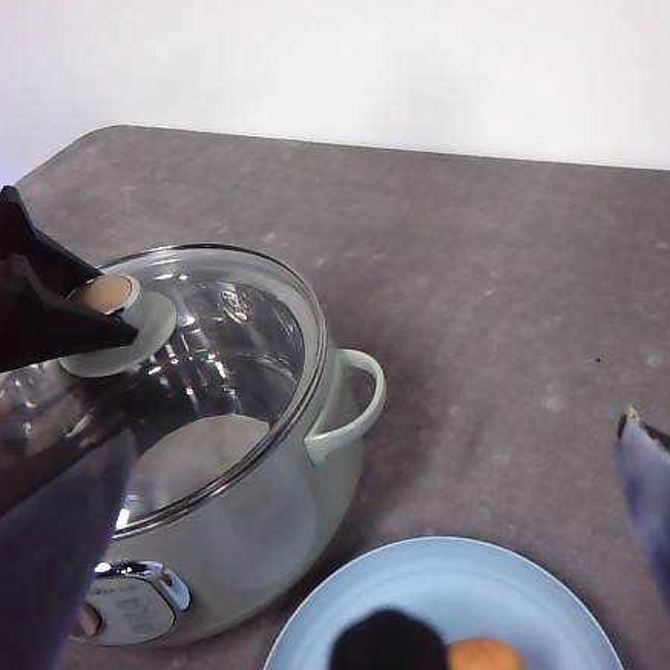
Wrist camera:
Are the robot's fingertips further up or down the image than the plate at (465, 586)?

up

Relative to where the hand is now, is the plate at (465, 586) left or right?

right

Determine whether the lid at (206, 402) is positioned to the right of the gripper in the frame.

no

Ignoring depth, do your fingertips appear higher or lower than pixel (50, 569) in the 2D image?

higher

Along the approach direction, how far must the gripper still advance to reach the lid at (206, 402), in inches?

about 14.2 inches

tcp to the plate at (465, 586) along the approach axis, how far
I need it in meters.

about 0.215 meters

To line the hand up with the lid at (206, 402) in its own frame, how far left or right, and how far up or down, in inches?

5.2 inches to the left, 7.8 inches down

